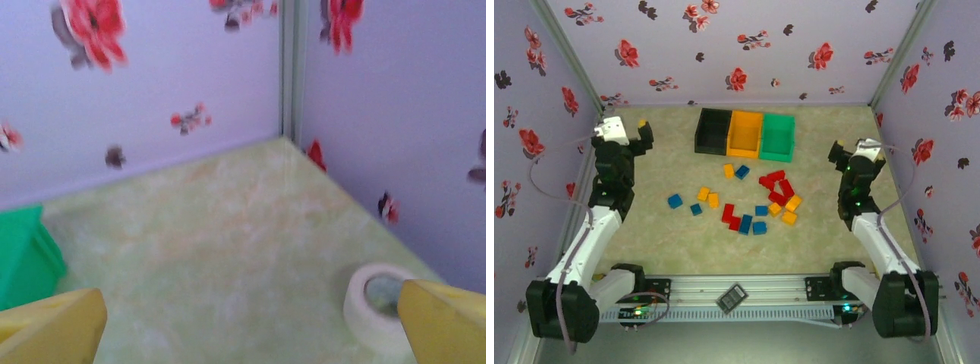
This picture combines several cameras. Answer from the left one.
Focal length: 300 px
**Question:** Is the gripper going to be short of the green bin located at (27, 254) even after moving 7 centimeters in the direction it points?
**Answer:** yes

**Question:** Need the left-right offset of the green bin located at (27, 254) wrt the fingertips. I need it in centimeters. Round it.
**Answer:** 20 centimeters to the left

